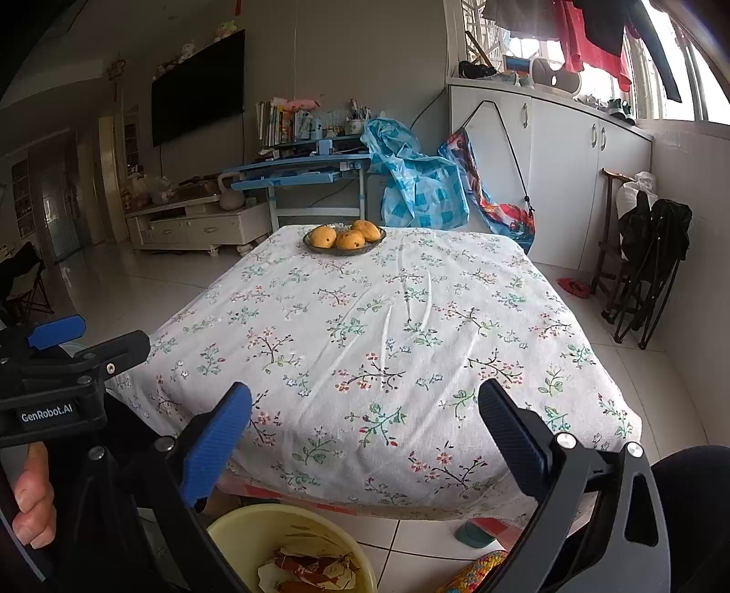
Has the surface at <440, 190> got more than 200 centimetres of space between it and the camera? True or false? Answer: false
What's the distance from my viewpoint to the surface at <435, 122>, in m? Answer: around 1.259 metres
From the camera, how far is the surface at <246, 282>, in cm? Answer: around 39.0 centimetres
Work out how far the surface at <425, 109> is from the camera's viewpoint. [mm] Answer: around 1233 millimetres
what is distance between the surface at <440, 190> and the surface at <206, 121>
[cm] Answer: around 181.6 centimetres
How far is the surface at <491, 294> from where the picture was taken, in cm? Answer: around 34.4 centimetres
